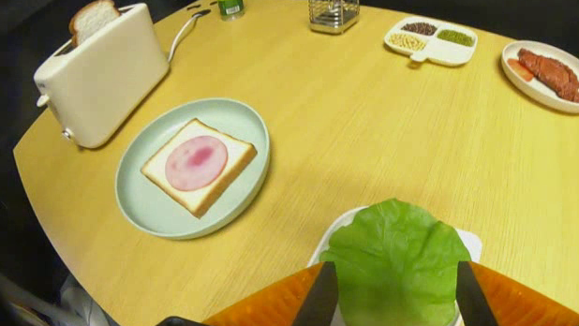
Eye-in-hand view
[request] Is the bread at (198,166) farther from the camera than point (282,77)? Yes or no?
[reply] No.
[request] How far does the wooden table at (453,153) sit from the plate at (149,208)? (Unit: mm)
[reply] 370 mm.
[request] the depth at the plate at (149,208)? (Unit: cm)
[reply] 33.8 cm.
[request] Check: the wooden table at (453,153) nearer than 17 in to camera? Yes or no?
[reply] Yes.
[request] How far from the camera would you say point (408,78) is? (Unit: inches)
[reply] 16.6 in.
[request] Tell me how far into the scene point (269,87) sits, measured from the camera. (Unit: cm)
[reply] 46.7 cm.
